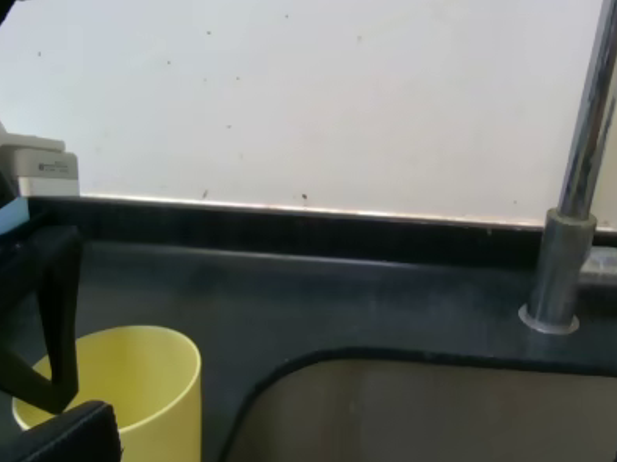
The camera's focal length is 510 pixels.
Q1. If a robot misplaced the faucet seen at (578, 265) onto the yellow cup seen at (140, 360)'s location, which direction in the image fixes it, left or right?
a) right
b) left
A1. a)

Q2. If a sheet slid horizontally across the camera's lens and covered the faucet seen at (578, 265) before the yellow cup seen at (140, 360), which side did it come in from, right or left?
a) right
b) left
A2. a)

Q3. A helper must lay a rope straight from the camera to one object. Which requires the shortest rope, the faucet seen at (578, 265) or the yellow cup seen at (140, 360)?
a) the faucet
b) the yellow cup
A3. b)

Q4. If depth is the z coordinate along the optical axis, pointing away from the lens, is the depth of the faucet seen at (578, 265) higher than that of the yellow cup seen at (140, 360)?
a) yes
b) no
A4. a)

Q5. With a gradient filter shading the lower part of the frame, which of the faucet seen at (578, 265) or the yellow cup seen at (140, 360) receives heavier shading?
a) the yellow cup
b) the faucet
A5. a)

